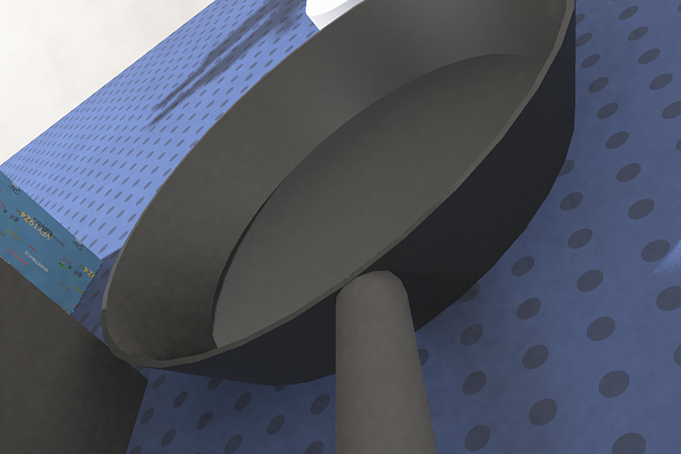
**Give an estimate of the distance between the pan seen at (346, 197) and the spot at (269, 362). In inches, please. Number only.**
4.8

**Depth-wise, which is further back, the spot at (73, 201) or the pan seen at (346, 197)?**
spot at (73, 201)

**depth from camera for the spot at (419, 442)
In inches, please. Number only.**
6.7

